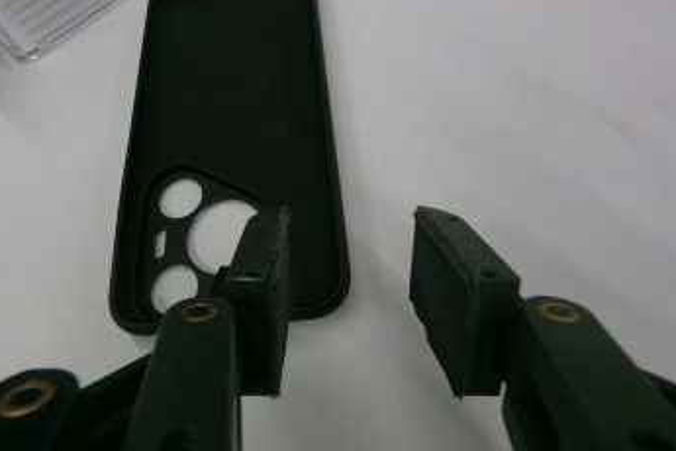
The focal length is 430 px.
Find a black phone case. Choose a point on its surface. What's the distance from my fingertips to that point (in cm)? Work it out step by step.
Where the fingertips would meet: pixel (348, 240), depth: about 11.2 cm
Black phone case: pixel (234, 126), depth: about 17.4 cm
Ahead = object depth - fingertip depth = 17.4 - 11.2 = 6.2 cm
Right of the fingertips: about -4.2 cm
Down from the fingertips: about -4.3 cm
Total distance = sqrt(ahead^2 + right^2 + down^2) = sqrt(6.2^2 + (-4.2)^2 + (-4.3)^2) = 8.6 cm
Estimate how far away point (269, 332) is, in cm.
7.5
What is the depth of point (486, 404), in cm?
12.4
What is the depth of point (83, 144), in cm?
18.3
